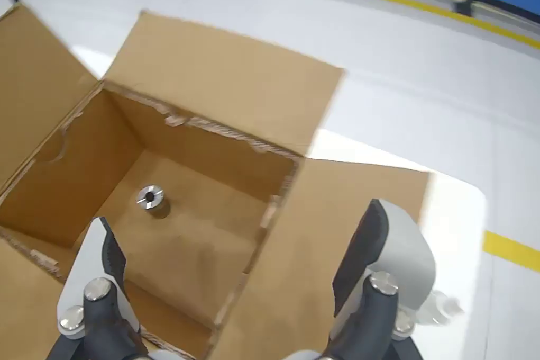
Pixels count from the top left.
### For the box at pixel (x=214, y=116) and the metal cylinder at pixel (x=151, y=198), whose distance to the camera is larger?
metal cylinder

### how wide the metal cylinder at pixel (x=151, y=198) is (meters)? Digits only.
0.037

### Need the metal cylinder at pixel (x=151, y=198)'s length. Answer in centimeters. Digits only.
5.8

